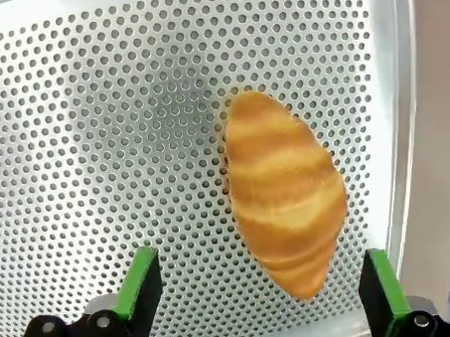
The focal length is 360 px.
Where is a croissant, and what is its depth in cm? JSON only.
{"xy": [282, 192], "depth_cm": 18.6}
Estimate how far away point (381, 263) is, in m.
0.12
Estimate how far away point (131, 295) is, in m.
0.10
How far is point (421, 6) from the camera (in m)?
0.22
